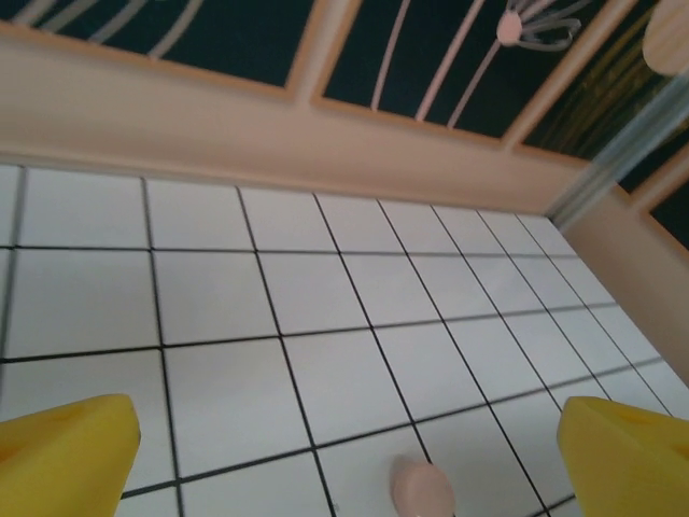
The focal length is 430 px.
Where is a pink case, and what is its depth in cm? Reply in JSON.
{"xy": [422, 488], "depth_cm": 32.0}
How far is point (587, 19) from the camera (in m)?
0.518
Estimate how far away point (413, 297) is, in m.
0.492
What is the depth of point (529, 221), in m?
0.755
